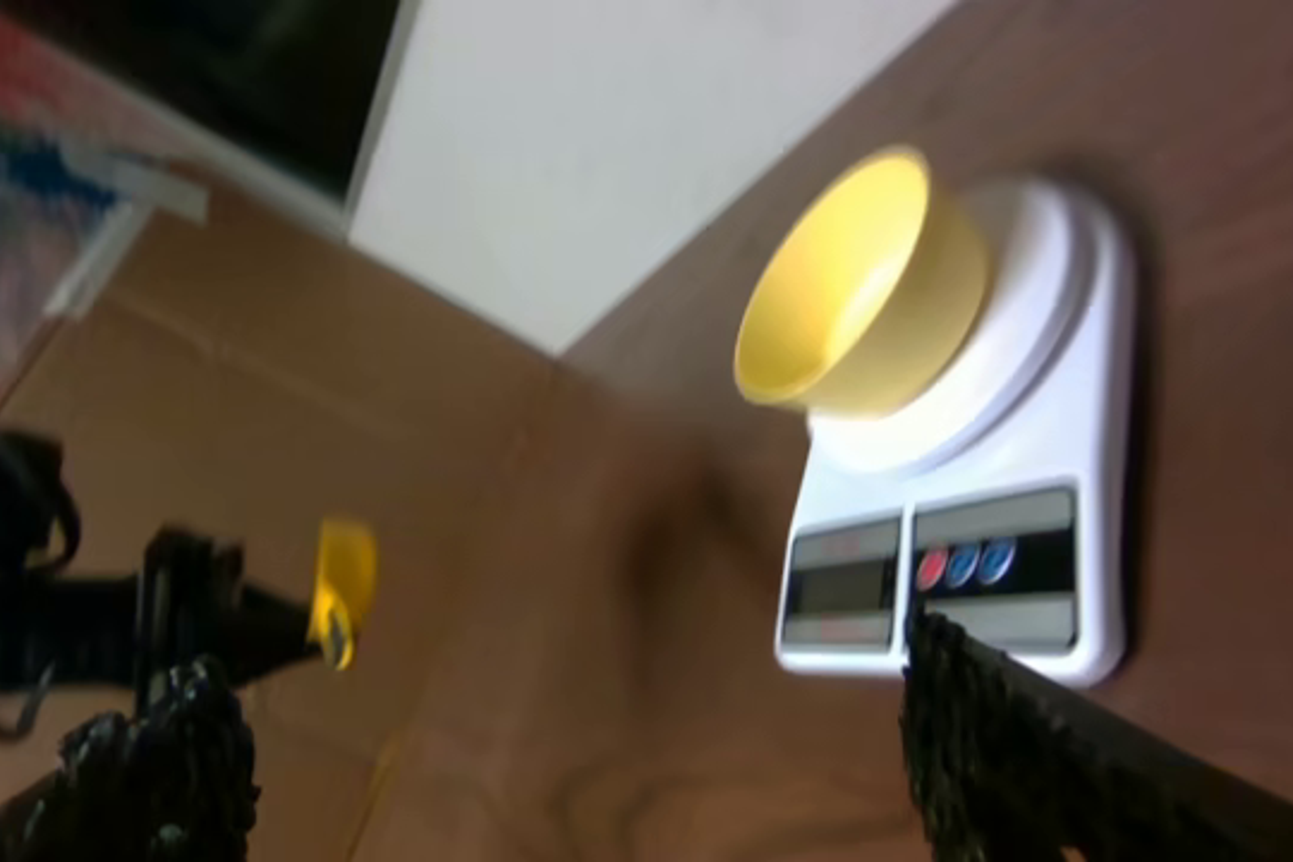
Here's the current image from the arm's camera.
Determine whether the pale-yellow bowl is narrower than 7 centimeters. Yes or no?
no
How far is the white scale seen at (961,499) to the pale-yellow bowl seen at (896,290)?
about 8.2 centimeters
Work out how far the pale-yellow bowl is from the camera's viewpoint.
about 28.3 centimeters
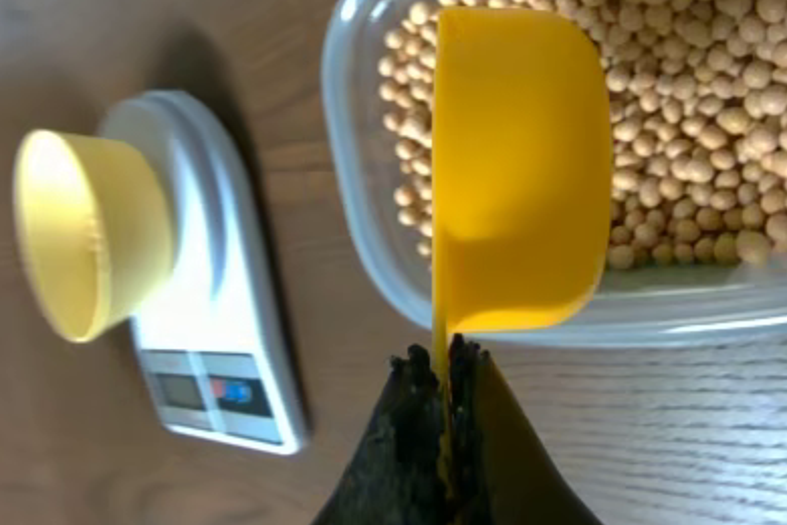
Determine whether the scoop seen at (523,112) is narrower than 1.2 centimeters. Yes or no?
no
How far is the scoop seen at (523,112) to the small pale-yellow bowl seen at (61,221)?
about 39.1 centimeters
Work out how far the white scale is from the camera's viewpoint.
about 38.9 centimeters
